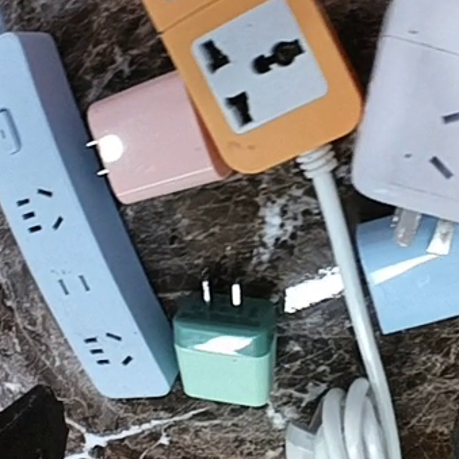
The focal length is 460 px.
In image coordinates where x increases rightward, what sign, positive or negative, does the horizontal displacement from the blue-grey power strip seen at (30, 130) to the orange power strip seen at (247, 31) have?
Answer:
Positive
If you listed the objects in the order a Hebrew reader scans a line, which comes first, the orange power strip seen at (247, 31) or the blue-grey power strip seen at (30, 130)?
Answer:
The orange power strip
If paint floods the photo upward from the bottom, does the orange power strip seen at (247, 31) stay clear of it longer than the blue-grey power strip seen at (30, 130)?
Answer:
Yes
